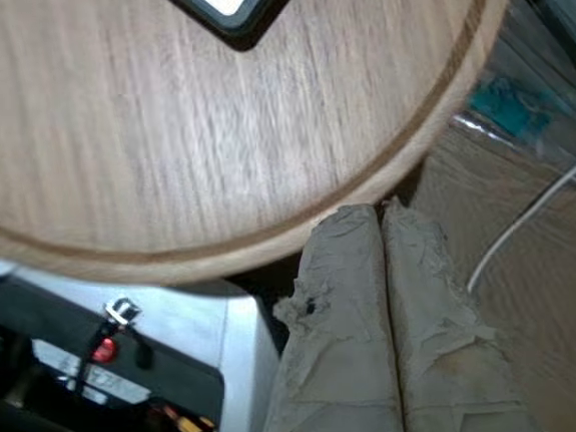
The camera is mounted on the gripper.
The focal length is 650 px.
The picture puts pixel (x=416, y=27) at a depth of 13 inches.
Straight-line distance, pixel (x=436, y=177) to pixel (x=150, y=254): 25 inches.
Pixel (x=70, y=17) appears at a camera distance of 14 inches.
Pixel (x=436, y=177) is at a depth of 36 inches.
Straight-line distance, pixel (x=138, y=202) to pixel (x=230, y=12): 4 inches.
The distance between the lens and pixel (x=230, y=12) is 13 inches.
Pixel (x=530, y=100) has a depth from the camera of 32 inches.
